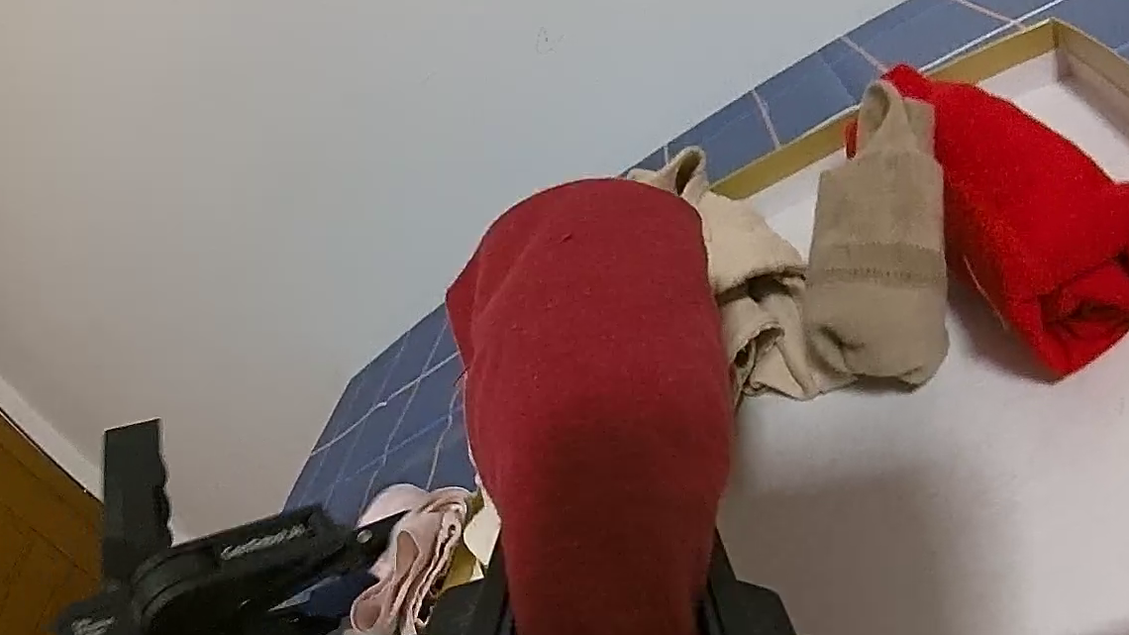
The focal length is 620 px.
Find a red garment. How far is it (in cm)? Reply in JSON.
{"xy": [581, 311], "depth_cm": 10.0}
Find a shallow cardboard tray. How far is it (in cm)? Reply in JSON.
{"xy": [1120, 526], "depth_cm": 10.4}
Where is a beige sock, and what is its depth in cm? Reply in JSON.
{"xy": [878, 271], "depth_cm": 16.3}
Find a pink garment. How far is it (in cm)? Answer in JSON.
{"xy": [416, 557], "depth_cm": 24.8}
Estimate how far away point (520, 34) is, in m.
0.444
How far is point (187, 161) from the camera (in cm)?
53.8
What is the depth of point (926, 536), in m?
0.143
